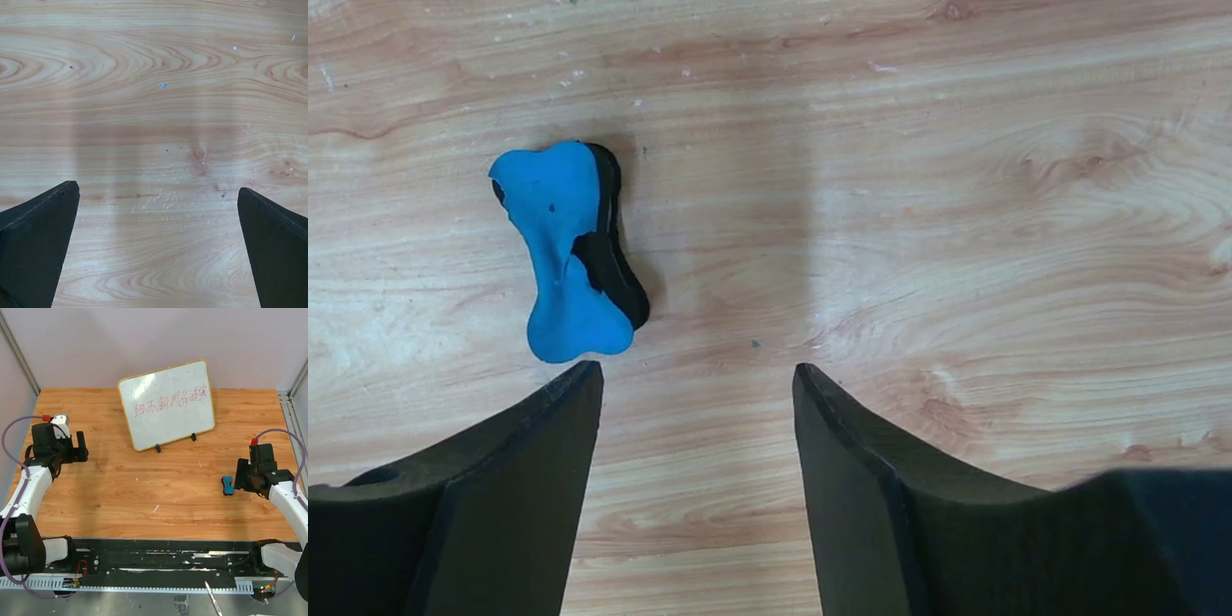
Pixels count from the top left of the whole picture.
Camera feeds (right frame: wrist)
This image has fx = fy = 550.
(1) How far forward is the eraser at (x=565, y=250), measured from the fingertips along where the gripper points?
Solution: Around 1.9 inches
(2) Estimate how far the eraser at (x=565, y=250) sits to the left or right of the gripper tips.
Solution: 1.8 inches left
